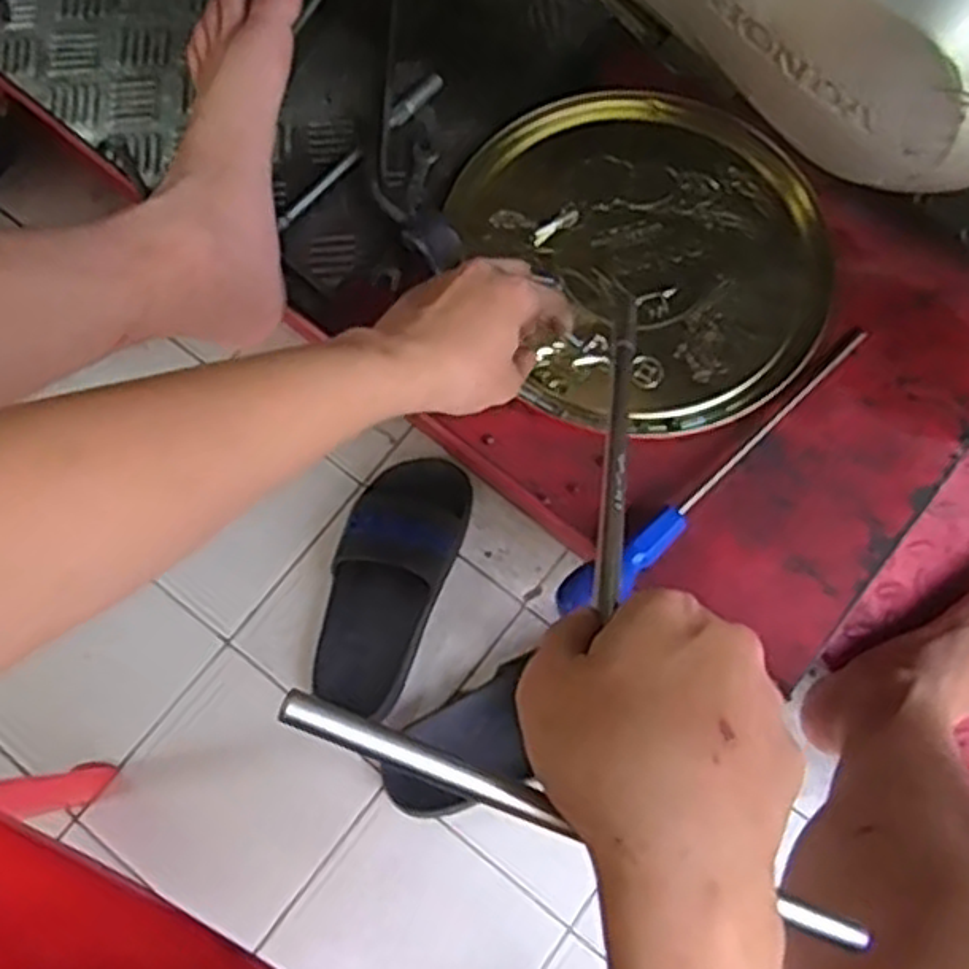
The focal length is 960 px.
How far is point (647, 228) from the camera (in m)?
0.651
